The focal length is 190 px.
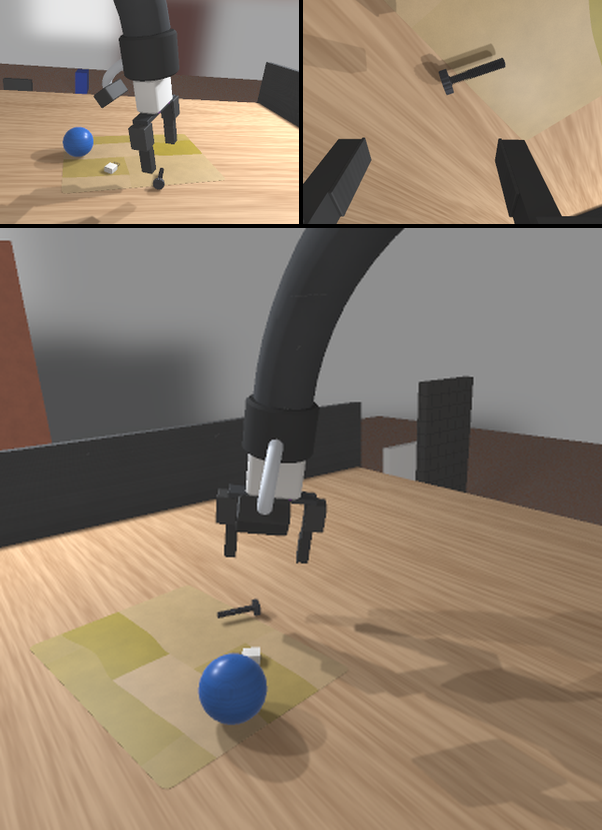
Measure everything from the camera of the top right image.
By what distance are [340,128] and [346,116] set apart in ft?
0.054

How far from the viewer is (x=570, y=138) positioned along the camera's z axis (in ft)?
0.780

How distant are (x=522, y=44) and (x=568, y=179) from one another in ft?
0.855

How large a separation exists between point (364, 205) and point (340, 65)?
20.4 cm

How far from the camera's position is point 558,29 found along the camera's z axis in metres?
0.146

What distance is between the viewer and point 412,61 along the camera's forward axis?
14.4 cm

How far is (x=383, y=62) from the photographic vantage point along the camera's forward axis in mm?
141

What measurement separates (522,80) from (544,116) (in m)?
0.059

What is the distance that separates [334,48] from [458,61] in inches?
3.38

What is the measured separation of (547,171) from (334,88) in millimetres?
282

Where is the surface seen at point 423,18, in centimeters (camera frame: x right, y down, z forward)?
(-1.9, -6.1, 12.6)

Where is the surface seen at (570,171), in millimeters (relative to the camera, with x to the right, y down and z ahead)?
(177, 89, 292)

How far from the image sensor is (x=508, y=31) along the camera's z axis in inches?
5.54

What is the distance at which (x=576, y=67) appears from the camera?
0.560 ft

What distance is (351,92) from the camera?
0.152 m

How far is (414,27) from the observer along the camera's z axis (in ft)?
0.424

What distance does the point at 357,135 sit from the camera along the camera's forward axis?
7.13 inches

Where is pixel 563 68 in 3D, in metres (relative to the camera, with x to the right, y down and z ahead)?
(0.097, -0.038, 0.169)
